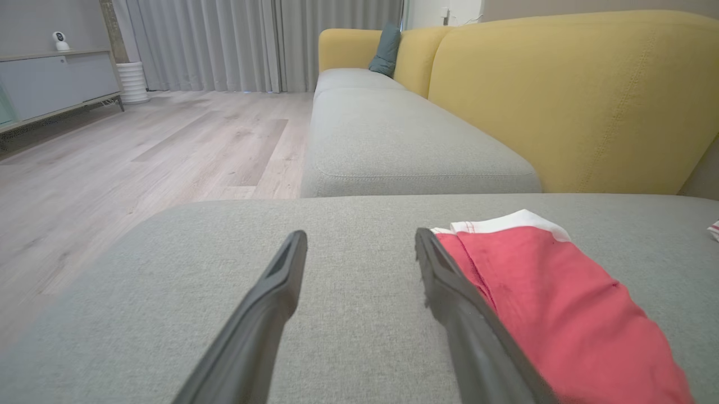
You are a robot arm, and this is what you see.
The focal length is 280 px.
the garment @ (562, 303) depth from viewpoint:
19.2 cm
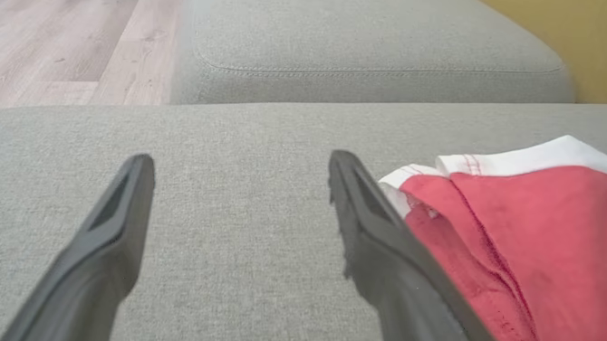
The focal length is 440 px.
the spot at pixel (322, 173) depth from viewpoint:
31.5 cm
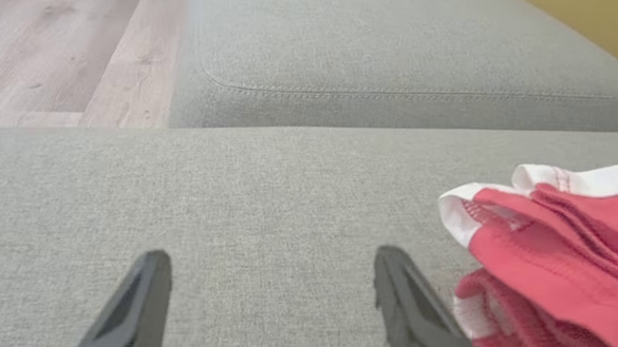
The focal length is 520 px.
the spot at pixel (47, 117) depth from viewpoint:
113.9 cm
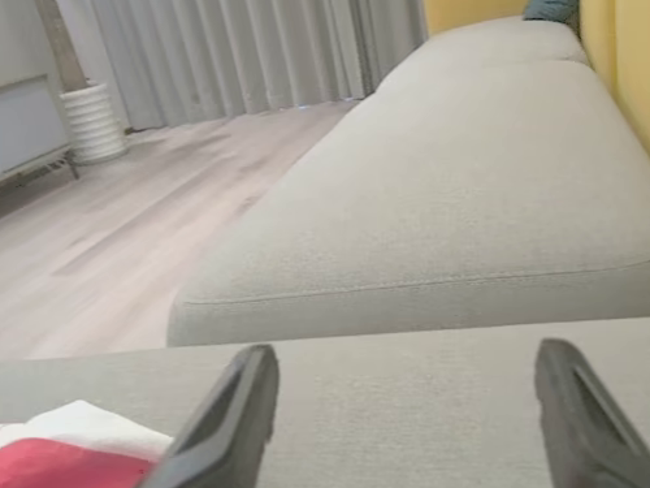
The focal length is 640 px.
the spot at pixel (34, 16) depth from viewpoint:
362.9 cm
